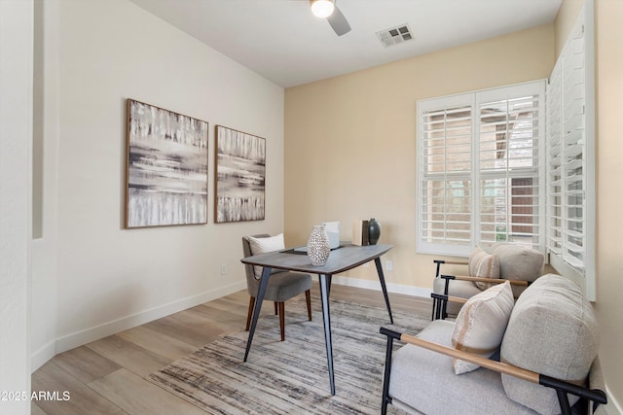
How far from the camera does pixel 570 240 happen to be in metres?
2.31

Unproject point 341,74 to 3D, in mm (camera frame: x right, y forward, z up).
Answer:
(429, 4281, 1928)

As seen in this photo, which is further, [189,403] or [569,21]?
[569,21]

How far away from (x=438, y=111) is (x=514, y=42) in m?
0.99

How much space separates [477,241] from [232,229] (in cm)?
298

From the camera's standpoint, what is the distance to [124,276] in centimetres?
274

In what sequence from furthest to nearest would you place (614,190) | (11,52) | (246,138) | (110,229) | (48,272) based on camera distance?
(246,138), (110,229), (48,272), (614,190), (11,52)

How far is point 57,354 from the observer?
2273mm

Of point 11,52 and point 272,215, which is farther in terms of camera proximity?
point 272,215

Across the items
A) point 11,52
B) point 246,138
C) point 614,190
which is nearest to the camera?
point 11,52

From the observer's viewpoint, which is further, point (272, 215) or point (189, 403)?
point (272, 215)

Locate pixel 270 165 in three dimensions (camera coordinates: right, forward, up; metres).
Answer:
(-0.64, 4.55, 0.64)

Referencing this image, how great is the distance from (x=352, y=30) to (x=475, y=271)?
8.91ft

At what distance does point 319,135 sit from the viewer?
177 inches

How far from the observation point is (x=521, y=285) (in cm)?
224

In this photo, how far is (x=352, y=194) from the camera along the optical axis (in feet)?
13.8

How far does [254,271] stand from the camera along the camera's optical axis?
8.27 feet

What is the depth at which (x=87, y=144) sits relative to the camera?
96.8 inches

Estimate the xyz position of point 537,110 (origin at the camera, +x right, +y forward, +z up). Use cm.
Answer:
(235, 308, 101)

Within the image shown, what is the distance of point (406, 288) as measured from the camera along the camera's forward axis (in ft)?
12.5

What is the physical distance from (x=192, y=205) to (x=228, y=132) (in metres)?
1.08

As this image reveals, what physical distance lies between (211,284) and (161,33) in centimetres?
280

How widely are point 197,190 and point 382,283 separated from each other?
7.40 feet
